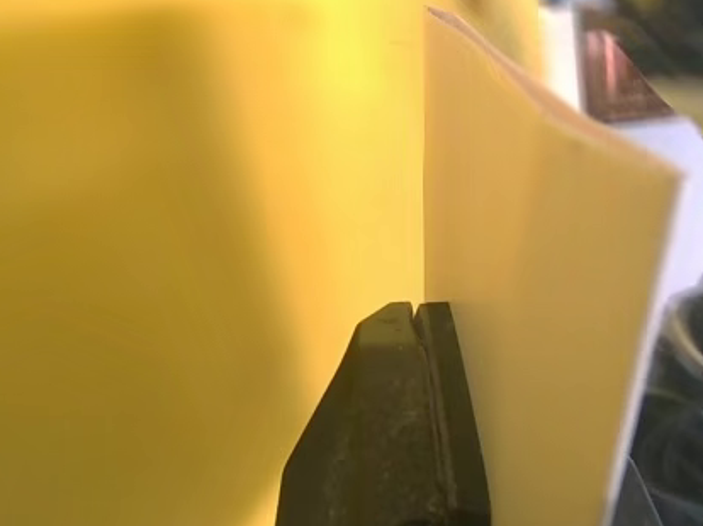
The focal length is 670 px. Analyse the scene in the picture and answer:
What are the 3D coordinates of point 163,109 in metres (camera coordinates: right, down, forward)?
(-0.027, -0.022, 0.097)

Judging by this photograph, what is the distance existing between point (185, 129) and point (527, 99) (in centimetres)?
6.0

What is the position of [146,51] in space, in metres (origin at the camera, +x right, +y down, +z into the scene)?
(-0.029, -0.029, 0.094)

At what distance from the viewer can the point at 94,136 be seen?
8.6 centimetres

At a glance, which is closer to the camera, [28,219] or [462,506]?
[462,506]

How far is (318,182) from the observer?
0.439 feet

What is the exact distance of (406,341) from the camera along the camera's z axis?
0.079 m

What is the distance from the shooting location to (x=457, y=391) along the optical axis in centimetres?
6.7

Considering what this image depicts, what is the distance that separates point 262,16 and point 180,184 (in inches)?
1.49

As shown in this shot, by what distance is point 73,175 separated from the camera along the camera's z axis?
0.274ft

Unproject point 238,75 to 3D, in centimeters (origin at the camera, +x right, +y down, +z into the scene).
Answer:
(-1.9, -3.1, 11.2)

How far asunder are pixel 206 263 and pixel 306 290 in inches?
1.14

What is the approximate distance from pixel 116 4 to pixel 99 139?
0.019m

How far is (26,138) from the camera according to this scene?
0.078m

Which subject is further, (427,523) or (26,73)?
(26,73)

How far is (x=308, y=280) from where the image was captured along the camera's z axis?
13.0 centimetres

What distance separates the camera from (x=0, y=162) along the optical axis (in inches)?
2.96

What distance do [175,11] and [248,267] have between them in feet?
0.136

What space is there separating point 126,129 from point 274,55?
40 mm

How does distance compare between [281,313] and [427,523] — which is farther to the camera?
[281,313]

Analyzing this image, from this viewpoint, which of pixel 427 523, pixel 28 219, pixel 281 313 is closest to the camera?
pixel 427 523

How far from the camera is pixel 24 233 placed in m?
0.078

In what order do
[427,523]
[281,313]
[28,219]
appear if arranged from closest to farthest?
1. [427,523]
2. [28,219]
3. [281,313]
